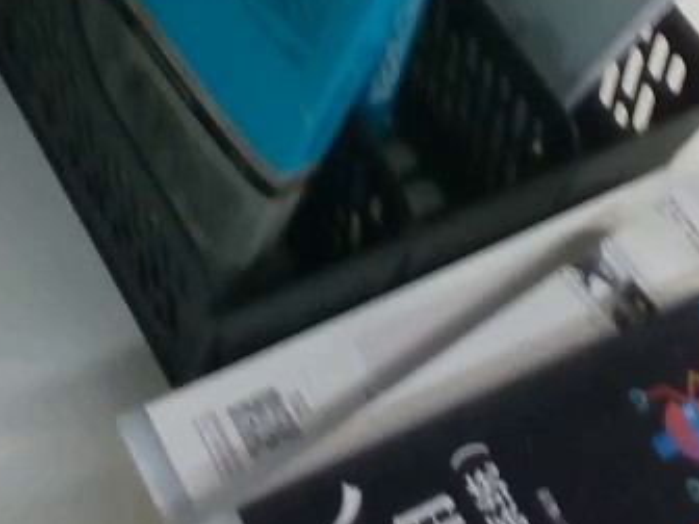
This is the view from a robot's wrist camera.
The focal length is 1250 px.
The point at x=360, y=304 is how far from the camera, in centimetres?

From the viewpoint of this photo, the point at x=360, y=304 is 51.2 centimetres away.

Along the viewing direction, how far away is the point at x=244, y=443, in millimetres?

From the viewpoint of this photo, the point at x=244, y=443 is 466 millimetres away.

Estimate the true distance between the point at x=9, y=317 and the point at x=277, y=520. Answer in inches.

The Euclidean distance from the point at x=9, y=317 to the point at x=277, y=520 measures 6.6 inches.

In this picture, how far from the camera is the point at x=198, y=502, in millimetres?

Seen from the camera, the point at x=198, y=502 lies at a depth of 453 millimetres.

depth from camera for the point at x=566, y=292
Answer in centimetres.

The distance from the camera to the point at x=566, y=292 is 52.5 centimetres.

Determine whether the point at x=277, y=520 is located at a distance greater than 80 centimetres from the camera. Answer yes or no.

No

